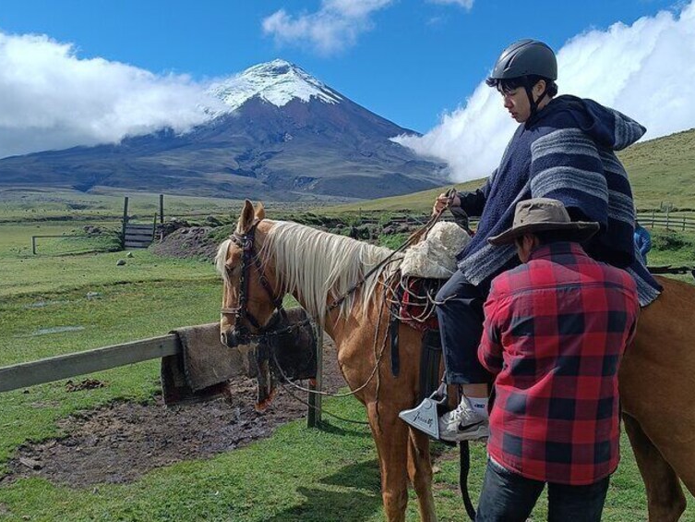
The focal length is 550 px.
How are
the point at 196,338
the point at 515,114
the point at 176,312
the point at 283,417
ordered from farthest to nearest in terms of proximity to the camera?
the point at 176,312, the point at 283,417, the point at 196,338, the point at 515,114

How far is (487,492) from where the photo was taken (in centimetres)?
275

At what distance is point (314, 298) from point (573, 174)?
89.2 inches

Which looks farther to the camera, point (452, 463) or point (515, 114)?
point (452, 463)

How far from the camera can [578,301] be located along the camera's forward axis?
2.41 m

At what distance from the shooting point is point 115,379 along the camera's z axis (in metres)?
8.38

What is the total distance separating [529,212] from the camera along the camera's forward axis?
2604 mm

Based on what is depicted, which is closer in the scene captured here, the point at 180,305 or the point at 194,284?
the point at 180,305

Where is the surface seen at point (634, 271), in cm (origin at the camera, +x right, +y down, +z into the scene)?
(175, 6, 338)

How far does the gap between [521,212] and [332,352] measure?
7731 millimetres

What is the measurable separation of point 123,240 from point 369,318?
30681mm

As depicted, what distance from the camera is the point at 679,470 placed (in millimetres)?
3259

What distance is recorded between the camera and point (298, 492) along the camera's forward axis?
5138 millimetres

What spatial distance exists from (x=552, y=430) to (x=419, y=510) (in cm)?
249

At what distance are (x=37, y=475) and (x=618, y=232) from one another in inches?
221

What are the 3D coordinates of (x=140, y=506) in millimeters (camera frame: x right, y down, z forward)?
(-1767, 2098, 4745)

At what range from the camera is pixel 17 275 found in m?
19.7

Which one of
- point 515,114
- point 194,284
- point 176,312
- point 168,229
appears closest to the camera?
point 515,114

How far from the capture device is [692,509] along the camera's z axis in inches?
191

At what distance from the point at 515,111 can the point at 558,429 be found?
199 cm

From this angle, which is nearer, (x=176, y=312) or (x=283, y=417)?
(x=283, y=417)

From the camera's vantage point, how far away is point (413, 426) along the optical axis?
367 centimetres

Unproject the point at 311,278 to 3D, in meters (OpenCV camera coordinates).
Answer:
(-0.30, 0.14, 4.55)
